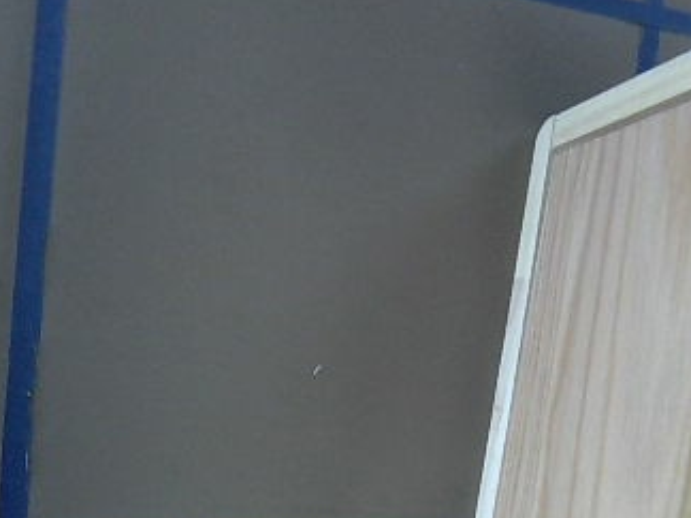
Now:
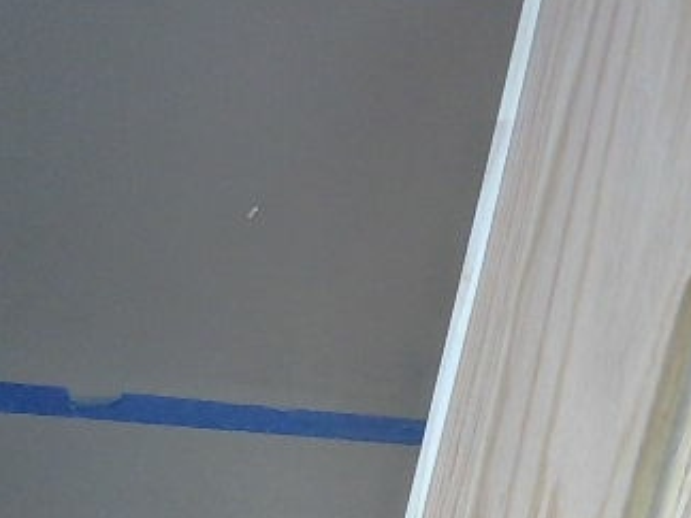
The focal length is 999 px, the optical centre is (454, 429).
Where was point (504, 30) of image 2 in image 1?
[513, 205]
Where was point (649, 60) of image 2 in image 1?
[647, 234]
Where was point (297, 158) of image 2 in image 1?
[351, 322]
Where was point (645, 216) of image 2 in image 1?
[657, 357]
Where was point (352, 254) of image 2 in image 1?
[400, 398]
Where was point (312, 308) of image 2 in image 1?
[369, 446]
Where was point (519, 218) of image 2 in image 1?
[543, 359]
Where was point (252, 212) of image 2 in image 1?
[316, 369]
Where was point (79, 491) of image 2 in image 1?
out of view
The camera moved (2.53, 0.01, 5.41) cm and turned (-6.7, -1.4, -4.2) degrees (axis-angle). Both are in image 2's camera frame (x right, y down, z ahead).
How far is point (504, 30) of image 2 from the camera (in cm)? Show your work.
Same point in image 1: (513, 205)
Lens distortion: small
Corrected for the turn = (513, 205) rotated by (6.7, 1.4, 4.2) degrees = (561, 84)
Parallax in x = 561 - 504 = 57 px
Pixels from centre = 561 - 454 = 107 px
Depth = (focal length * move right - pixels from centre * move ahead) / parallax = (999 * 2.53 - 107 * 5.41) / 57 = (2527.47 - 578.87) / 57 = 1948.6 / 57 = 34.2 cm
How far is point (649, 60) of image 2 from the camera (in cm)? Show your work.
Same point in image 1: (647, 234)
Lens distortion: small
Corrected for the turn = (647, 234) rotated by (6.7, 1.4, 4.2) degrees = (697, 124)
Parallax in y = 124 - 60 = 64 px
Pixels from centre = 124 - 429 = -305 px
Depth = (focal length * move down - pixels from centre * move ahead) / parallax = (999 * 0.01 - (-305) * 5.41) / 64 = (9.99 - (-1650.05)) / 64 = 1660.04 / 64 = 25.9 cm
